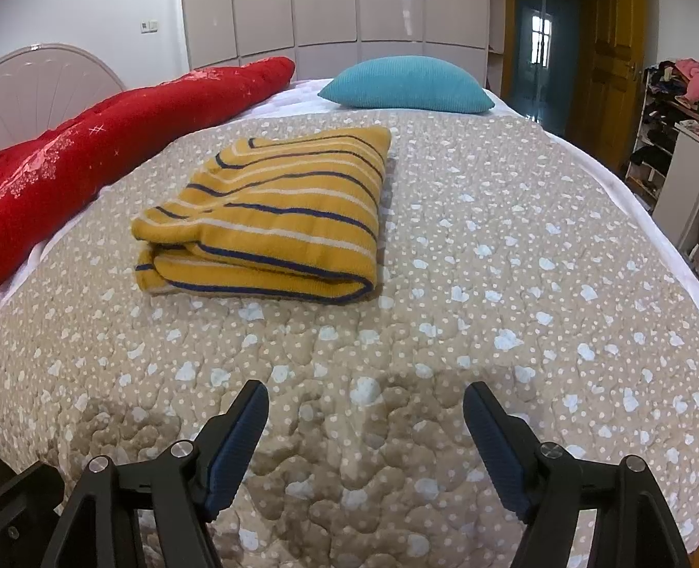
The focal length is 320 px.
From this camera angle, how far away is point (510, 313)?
0.647ft

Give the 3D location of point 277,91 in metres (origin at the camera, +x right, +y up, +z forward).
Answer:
(-0.291, 0.759, 1.065)

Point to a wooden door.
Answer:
(614, 47)

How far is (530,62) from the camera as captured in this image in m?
2.141

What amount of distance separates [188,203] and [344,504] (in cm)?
26.3

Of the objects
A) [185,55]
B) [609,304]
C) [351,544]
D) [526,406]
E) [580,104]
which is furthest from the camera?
[580,104]

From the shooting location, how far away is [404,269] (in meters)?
0.239

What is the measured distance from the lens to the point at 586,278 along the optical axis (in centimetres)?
21.6

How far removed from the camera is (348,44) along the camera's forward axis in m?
1.684

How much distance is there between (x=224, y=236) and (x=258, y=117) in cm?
74.9

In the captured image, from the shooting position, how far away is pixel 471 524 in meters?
0.110

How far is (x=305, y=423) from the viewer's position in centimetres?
15.3

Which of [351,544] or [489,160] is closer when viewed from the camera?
[351,544]

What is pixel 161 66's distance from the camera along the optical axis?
4.963 feet

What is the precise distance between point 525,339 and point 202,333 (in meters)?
0.217

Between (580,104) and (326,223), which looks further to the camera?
(580,104)

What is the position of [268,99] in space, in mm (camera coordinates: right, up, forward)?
(-301, 673, 995)

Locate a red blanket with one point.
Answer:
[76,155]

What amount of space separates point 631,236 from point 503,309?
240 millimetres

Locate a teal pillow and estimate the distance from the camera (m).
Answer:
[407, 85], 0.667 m
